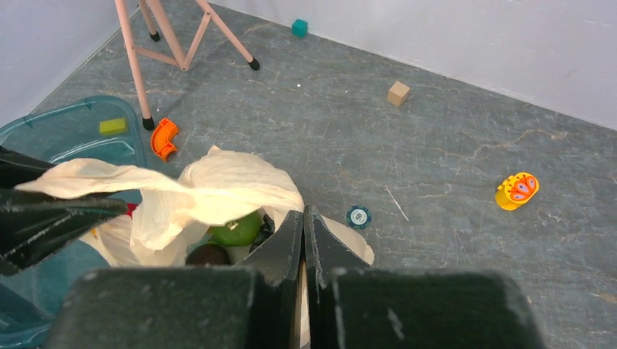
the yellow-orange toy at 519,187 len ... 2.8 inches
